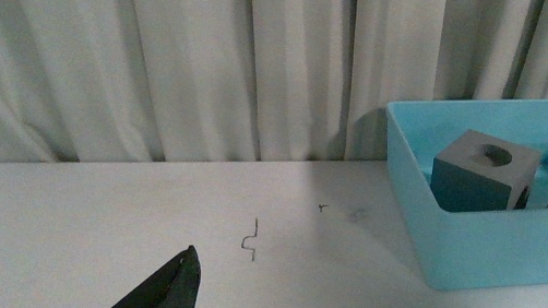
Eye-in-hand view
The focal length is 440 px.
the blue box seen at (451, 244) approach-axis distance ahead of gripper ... 8.7 inches.
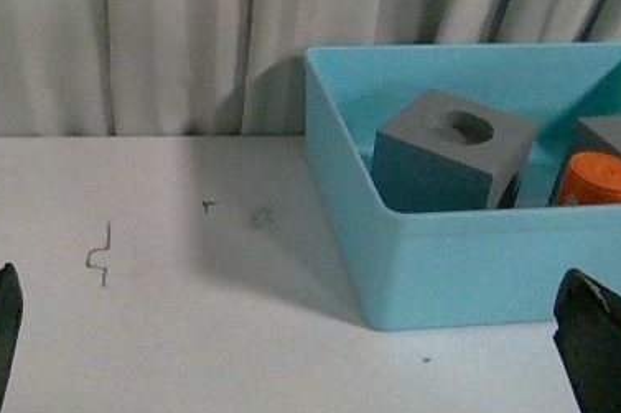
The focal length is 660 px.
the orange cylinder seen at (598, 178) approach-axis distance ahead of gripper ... 11.2 inches.
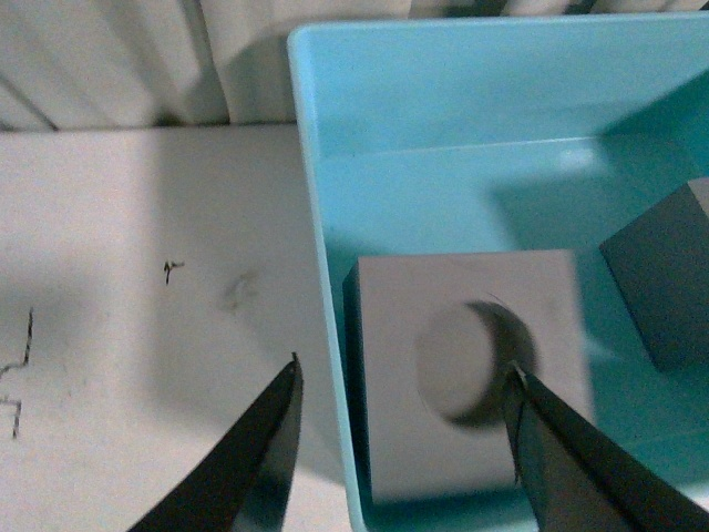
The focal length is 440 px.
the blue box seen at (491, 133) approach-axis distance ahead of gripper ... 9.9 inches.
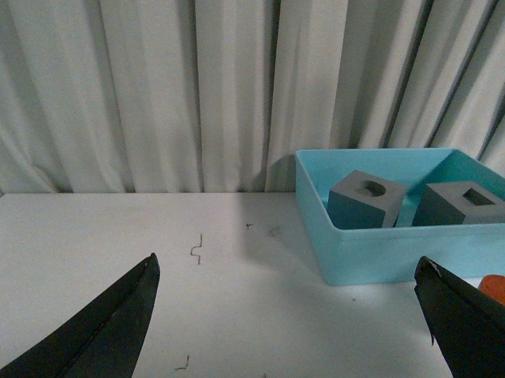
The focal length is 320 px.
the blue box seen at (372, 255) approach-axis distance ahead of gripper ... 8.8 inches.
